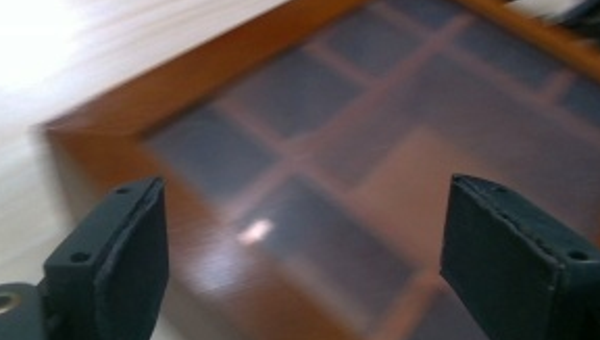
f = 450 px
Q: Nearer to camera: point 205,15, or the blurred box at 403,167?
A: The blurred box at 403,167
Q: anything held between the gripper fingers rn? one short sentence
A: No, nothing is held between the fingers.
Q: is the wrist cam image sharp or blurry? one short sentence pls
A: It's blurry, especially the scene beyond the gripper fingers.
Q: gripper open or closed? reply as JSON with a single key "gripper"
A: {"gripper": "open"}
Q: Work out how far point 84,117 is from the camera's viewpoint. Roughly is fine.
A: ~158 millimetres
